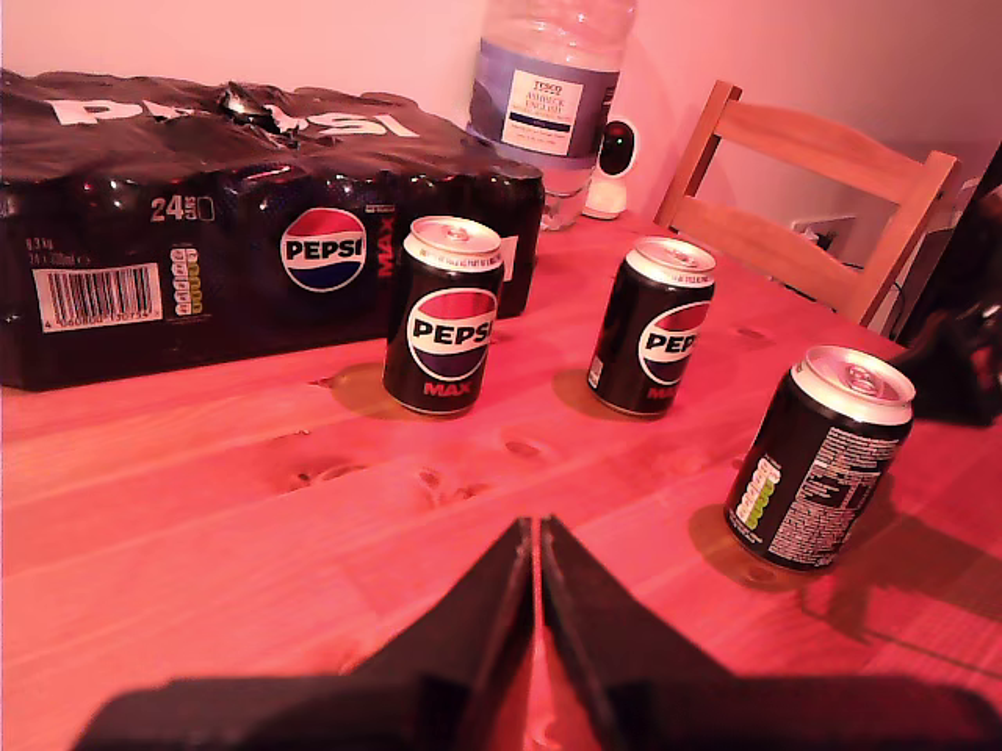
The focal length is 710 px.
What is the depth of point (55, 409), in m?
0.395
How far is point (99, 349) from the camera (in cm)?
41.0
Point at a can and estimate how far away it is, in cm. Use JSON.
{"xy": [836, 423], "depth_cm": 34.0}
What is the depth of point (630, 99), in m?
0.976
